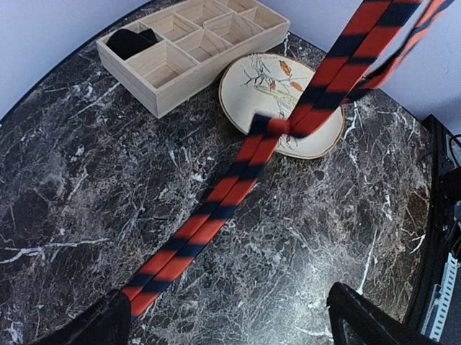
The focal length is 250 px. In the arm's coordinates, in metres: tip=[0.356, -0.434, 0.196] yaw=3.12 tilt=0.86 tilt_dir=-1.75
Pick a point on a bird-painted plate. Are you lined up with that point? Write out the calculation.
Bird-painted plate: pixel (266, 84)
Going straight down, the gripper lands at: (201, 289)
Offset right in the picture ~ 0.095 m
Offset up in the picture ~ 0.294 m
Picture right, in the arm's axes = (cos(yaw), sin(yaw)) = (cos(3.12), sin(3.12)) = (-1.000, 0.022)
Picture up, in the arm's axes = (-sin(yaw), cos(yaw)) = (-0.022, -1.000)
Move = offset right * picture right + offset up * picture up = 0.095 * (-1.000, 0.022) + 0.294 * (-0.022, -1.000) = (-0.101, -0.292) m
New position = tip + move = (0.356, -0.434) + (-0.101, -0.292) = (0.255, -0.726) m
Length of the move = sqrt((-0.101)**2 + (-0.292)**2) = 0.309 m
Lined up (within 0.02 m)? 0.309 >= 0.02, so no
